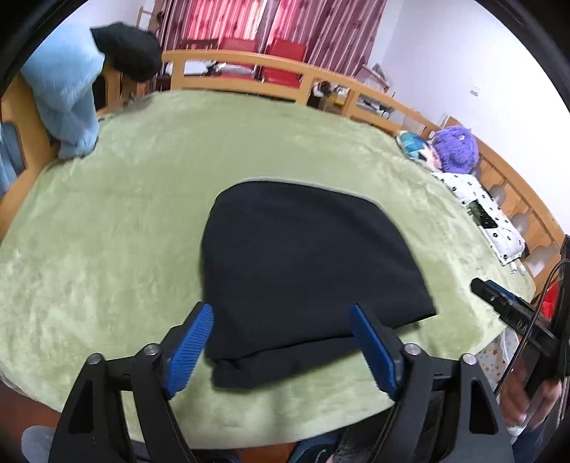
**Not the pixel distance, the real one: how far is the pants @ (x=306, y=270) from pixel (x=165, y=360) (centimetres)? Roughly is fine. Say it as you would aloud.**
twenty centimetres

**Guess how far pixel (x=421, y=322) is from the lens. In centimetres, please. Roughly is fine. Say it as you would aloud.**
thirty centimetres

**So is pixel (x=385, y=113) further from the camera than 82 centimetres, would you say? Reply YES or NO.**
YES

